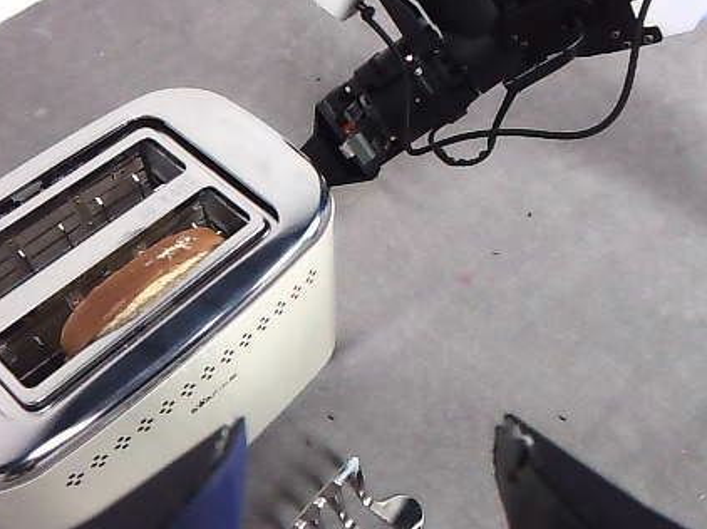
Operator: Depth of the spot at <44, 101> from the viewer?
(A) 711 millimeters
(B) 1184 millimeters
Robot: A
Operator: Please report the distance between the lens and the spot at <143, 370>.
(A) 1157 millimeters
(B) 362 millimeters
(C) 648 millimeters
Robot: B
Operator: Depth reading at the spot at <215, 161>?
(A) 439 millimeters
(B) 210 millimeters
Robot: A
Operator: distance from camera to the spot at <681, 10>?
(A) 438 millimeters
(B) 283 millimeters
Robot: A
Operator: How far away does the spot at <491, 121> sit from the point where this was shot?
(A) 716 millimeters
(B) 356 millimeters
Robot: A
